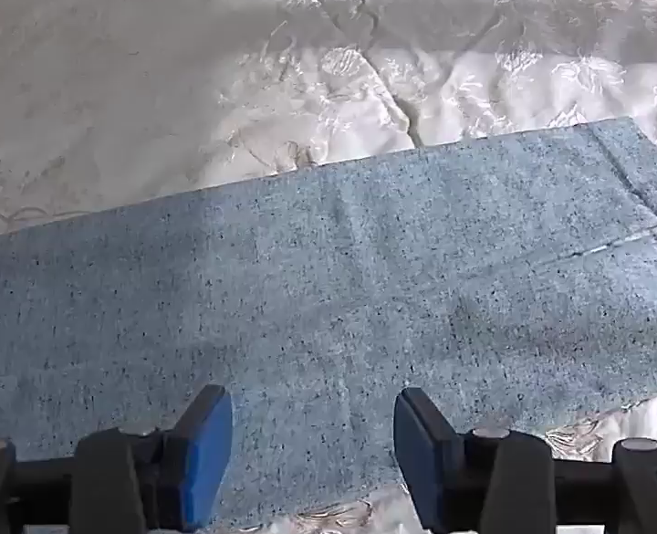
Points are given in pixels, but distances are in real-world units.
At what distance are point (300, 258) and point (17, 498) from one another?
44.6 centimetres

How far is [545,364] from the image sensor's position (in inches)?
16.47

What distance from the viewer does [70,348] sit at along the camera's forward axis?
495mm

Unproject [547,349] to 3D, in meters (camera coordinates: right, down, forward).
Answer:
(0.141, 0.054, 0.420)

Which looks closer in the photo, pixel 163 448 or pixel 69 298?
pixel 163 448

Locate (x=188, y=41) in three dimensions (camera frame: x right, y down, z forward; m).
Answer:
(-0.173, -0.278, 0.795)

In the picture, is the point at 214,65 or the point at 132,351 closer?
the point at 132,351

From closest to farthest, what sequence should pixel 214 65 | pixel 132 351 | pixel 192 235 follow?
pixel 132 351 → pixel 192 235 → pixel 214 65

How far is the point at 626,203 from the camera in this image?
1.649 ft

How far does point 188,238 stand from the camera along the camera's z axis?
548 millimetres

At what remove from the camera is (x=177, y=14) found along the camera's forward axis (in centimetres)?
85.7

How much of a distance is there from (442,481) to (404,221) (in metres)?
0.441

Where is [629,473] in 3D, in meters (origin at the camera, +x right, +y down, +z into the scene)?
(0.039, 0.027, 0.080)

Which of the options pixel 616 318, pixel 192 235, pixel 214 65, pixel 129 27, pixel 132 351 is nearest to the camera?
pixel 616 318

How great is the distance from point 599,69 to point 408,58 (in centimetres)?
19.7

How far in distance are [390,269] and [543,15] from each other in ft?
1.278

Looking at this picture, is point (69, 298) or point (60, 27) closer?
point (69, 298)

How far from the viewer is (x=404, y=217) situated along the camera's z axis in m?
0.531

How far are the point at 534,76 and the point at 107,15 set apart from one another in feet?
2.061

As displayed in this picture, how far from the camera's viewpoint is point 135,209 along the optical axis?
1.906 feet

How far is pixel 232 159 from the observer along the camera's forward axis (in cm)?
60.9

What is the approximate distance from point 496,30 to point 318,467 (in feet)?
1.670

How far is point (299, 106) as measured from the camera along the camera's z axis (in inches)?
25.47
